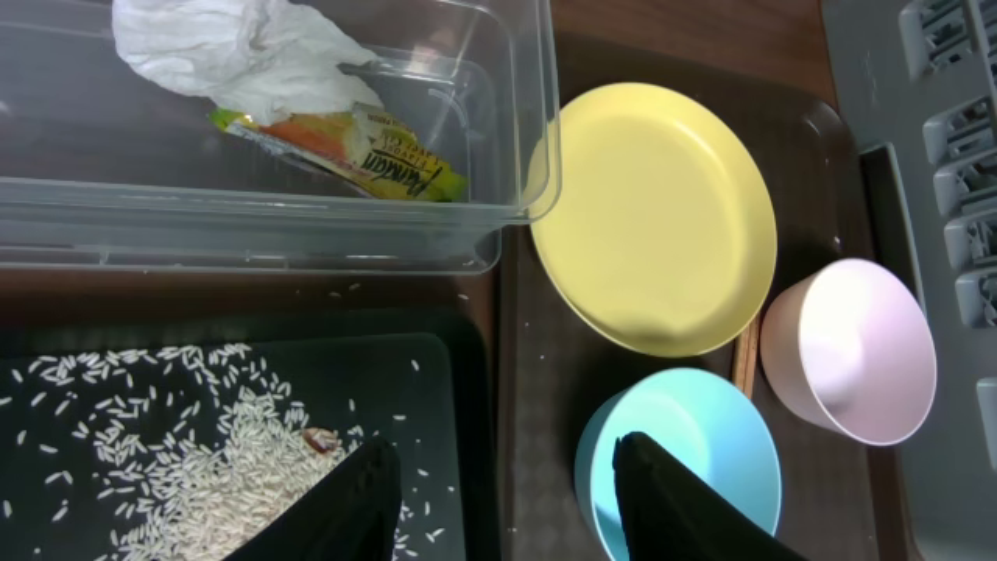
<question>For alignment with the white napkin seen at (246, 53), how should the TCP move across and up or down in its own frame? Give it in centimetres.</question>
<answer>12.1 cm left, 6.5 cm up.</answer>
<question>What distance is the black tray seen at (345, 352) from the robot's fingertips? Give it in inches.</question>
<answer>7.7 in.</answer>
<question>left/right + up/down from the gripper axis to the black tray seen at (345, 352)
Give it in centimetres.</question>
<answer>8.5 cm left, 8.2 cm down.</answer>
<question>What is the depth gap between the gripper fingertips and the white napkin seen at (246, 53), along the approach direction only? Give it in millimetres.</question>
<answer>190 mm.</answer>
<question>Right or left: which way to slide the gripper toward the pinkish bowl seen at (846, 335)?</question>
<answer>Right.</answer>
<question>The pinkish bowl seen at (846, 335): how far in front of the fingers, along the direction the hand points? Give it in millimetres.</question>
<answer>246 mm.</answer>
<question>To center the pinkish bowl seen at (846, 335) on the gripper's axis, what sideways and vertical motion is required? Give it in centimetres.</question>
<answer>25.5 cm right, 12.7 cm down.</answer>
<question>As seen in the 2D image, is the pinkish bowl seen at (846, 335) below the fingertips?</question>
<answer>No.</answer>
